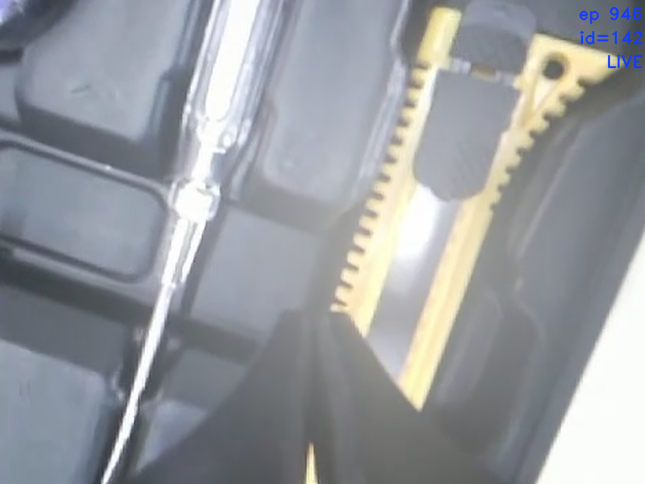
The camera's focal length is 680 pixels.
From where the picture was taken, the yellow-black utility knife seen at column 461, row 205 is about 137 mm away.
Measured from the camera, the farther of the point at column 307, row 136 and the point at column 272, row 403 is the point at column 307, row 136.
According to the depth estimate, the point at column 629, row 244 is 129 mm from the camera.
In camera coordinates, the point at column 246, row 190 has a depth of 137 mm.
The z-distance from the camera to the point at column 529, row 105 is 133 mm.
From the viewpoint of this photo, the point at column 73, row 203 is 149 mm away.
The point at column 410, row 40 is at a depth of 129 mm.
